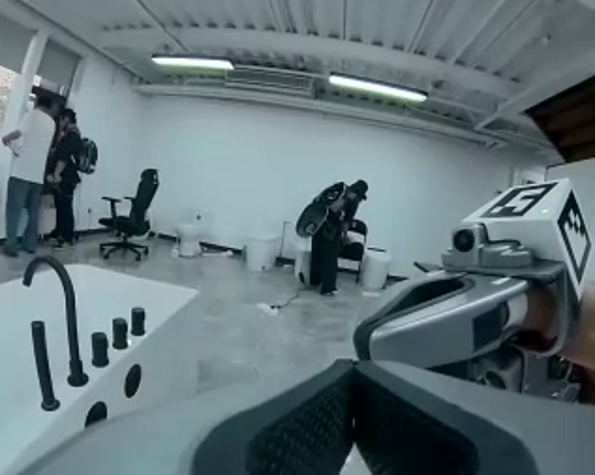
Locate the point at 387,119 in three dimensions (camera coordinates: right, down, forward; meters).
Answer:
(1.282, -1.739, 3.772)

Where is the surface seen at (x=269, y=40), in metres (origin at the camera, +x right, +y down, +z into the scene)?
(-0.373, -2.158, 2.744)

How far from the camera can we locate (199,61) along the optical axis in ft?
10.24

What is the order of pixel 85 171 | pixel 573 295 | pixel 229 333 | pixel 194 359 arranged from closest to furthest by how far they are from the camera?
pixel 573 295 → pixel 194 359 → pixel 229 333 → pixel 85 171

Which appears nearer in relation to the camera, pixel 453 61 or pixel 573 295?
pixel 573 295

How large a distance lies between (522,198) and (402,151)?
438.7 centimetres

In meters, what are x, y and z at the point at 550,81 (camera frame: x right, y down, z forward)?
(2.293, -1.453, 1.754)

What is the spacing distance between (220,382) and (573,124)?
4.30 meters

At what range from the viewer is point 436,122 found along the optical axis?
3.77 meters

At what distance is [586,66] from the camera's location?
1.33 m

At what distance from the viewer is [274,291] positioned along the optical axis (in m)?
3.21

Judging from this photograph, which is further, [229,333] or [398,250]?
[398,250]

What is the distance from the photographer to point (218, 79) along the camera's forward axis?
13.224ft

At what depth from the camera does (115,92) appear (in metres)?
3.91

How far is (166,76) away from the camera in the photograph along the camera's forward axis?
14.298 ft

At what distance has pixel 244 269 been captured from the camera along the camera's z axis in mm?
3922

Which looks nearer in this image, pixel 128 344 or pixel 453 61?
pixel 128 344

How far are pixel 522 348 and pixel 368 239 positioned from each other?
4279mm

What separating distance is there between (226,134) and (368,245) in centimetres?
289.6

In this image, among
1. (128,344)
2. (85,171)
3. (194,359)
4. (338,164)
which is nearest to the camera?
(128,344)

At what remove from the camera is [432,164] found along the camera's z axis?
4051 millimetres

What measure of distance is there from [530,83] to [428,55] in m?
1.14

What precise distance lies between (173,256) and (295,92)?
9.501 feet
